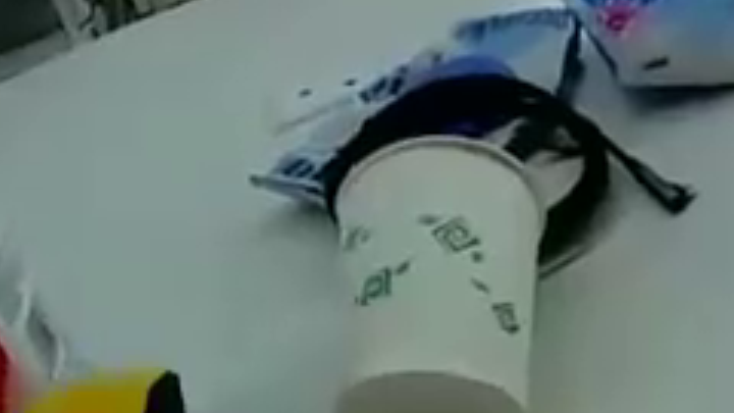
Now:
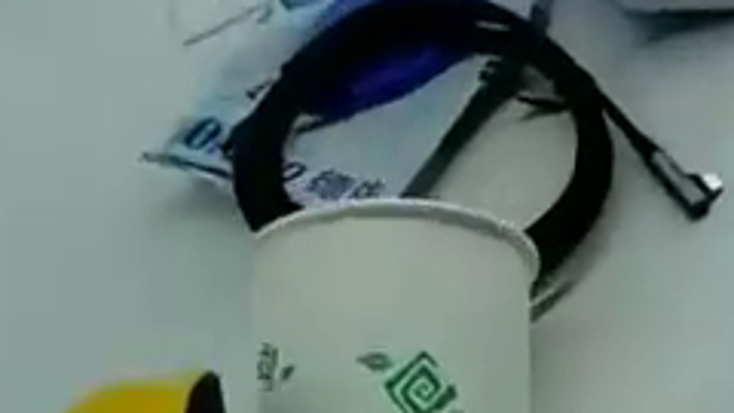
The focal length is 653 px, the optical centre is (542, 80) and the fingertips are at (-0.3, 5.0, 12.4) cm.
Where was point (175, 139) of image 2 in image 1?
[277, 170]
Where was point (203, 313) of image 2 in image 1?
[281, 293]
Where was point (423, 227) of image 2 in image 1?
[465, 156]
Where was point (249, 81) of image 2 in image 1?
[333, 142]
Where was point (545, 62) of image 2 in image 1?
[564, 120]
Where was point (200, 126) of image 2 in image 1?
[296, 164]
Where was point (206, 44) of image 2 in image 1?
[296, 128]
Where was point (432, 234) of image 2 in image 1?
[470, 160]
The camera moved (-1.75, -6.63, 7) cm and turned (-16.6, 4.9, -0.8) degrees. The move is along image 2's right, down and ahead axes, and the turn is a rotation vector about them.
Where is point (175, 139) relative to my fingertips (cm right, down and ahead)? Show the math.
In image 1: (277, 170)
Lens distortion: significant, but it mostly cancels in the depth
With the camera's turn undone = (277, 170) rotated by (16.6, -4.9, 0.8) degrees = (208, -25)
Shift in y = -25 − 139 = -164 px
Pixels from centre = -25 − 80 = -105 px
Depth = (focal length × move down − pixels from centre × move ahead) ÷ shift = (653 × (-6.63) − (-105) × 7) ÷ (-164) = (-4329.39 − (-735)) ÷ (-164) = -3594.39 ÷ (-164) = 21.9 cm
Right of the camera ≈ -13.9 cm
Down from the camera ≈ 2.2 cm
From the fingertips = (right, down, depth) − fingertips = (-13.9, 2.2, 21.9) − (-0.3, 5.0, 12.4) = (-13.6, -2.8, 9.5) cm
Would the fingertips close on that exact spot? no
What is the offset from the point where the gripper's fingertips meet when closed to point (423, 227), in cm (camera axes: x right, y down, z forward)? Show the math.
In image 1: (465, 156)
Lens distortion: small
With the camera's turn undone = (465, 156) rotated by (16.6, -4.9, 0.8) degrees = (407, -37)
Shift in y = -37 − 227 = -264 px
Pixels from centre = -37 − 80 = -117 px
Depth = (focal length × move down − pixels from centre × move ahead) ÷ shift = (653 × (-6.63) − (-117) × 7) ÷ (-264) = (-4329.39 − (-819)) ÷ (-264) = -3510.39 ÷ (-264) = 13.3 cm
Right of the camera = (x − centre x) × depth ÷ focal length = (423 − 542) × 13.3 ÷ 653 = -2.4 cm
Down from the camera = (y − centre y) × depth ÷ focal length = (227 − 80) × 13.3 ÷ 653 = 3.0 cm
From the fingertips = (right, down, depth) − fingertips = (-2.4, 3.0, 13.3) − (-0.3, 5.0, 12.4) = (-2.1, -2.0, 0.9) cm
Would the fingertips close on that exact spot? no
